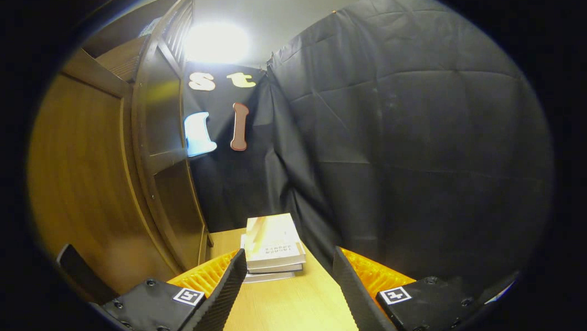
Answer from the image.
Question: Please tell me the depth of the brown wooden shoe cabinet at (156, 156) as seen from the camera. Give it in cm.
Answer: roughly 26.8 centimetres

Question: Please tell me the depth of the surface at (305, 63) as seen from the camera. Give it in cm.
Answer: roughly 92.1 centimetres

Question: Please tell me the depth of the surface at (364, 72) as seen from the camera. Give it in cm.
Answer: roughly 59.5 centimetres

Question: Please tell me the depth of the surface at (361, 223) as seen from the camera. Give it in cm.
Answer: roughly 70.5 centimetres

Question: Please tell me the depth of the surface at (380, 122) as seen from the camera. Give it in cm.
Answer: roughly 58.7 centimetres

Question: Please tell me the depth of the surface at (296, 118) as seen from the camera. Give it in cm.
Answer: roughly 107.4 centimetres

